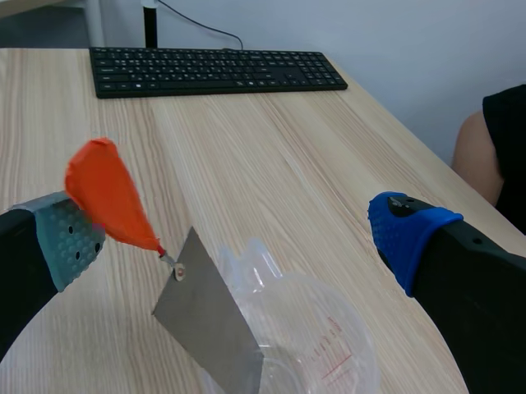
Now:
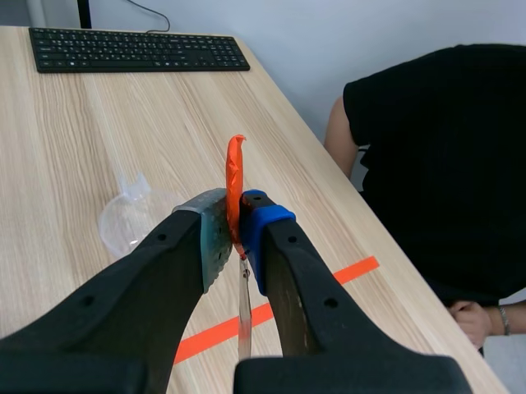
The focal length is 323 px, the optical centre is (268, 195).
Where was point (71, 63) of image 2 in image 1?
[137, 85]
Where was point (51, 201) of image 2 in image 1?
[108, 283]
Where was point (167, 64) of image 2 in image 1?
[250, 83]
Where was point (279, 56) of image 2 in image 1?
[374, 73]
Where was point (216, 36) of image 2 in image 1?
[302, 51]
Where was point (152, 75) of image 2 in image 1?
[234, 98]
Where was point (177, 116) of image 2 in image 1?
[272, 148]
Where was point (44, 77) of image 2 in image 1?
[104, 103]
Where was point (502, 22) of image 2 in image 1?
out of view
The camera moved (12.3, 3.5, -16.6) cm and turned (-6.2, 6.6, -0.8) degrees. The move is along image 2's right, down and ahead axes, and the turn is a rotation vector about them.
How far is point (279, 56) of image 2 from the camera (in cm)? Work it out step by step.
Same point in image 1: (374, 73)
Lens distortion: small
Without the rotation = (374, 73) rotated by (6.2, -6.6, 0.8) degrees = (340, 37)
Shift in x = 340 − 279 = 61 px
Pixels from centre = 340 − 268 = 72 px
Depth = (focal length × move right − pixels from centre × move ahead) ÷ shift = (323 × 12.3 − 72 × (-16.6)) ÷ 61 = (3972.9 − (-1195.2)) ÷ 61 = 5168.1 ÷ 61 = 84.7 cm
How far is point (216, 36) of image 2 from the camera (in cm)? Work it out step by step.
Same point in image 1: (302, 51)
Lens distortion: small
Without the rotation = (302, 51) rotated by (6.2, -6.6, 0.8) degrees = (268, 8)
Shift in x = 268 − 216 = 52 px
Pixels from centre = 268 − 268 = 0 px
Depth = (focal length × move right − pixels from centre × move ahead) ÷ shift = (323 × 12.3 − 0 × (-16.6)) ÷ 52 = (3972.9 − 0) ÷ 52 = 3972.9 ÷ 52 = 76.4 cm
